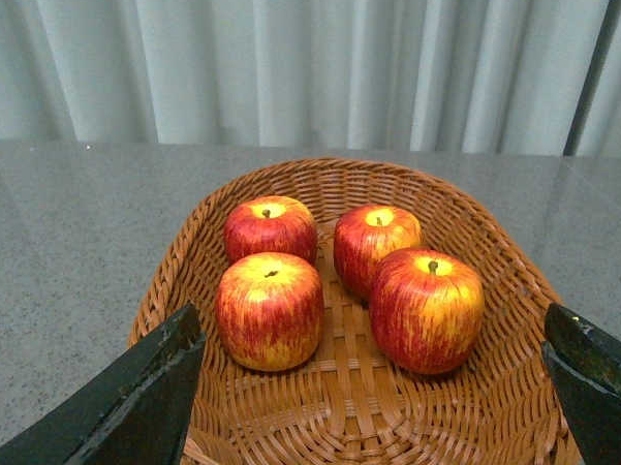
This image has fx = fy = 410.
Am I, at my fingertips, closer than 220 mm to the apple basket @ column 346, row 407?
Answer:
yes
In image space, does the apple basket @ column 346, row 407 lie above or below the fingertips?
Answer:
below
